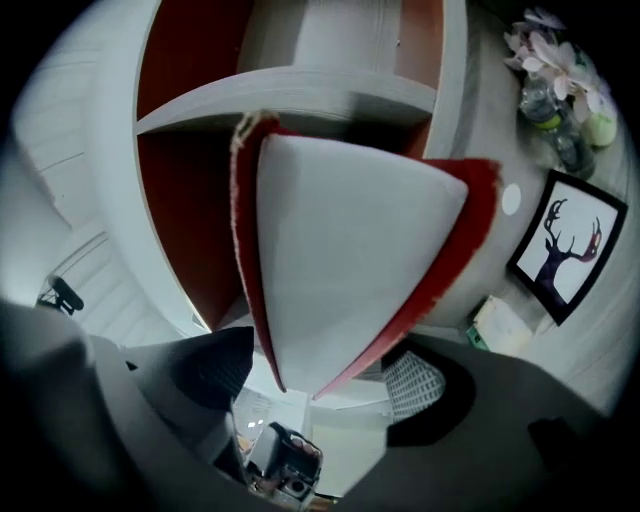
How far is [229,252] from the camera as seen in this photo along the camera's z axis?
25.4cm

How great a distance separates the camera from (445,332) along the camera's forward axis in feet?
0.848

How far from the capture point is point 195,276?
0.604ft

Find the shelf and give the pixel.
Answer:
(300, 94)

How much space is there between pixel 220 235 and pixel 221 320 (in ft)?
0.509

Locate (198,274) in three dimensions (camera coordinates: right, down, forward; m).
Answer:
(-0.183, 0.030, 0.189)

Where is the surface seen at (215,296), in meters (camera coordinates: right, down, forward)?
(-0.185, 0.073, 0.230)

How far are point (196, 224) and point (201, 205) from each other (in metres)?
0.028

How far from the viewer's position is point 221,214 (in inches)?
8.50

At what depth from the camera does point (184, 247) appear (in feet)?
0.521

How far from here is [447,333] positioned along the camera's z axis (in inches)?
10.05

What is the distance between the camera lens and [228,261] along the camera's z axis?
0.255 metres

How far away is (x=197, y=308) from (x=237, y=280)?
0.104 m

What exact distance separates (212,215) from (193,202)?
0.040 metres

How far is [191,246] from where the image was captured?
17.1 centimetres

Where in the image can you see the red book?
(349, 260)
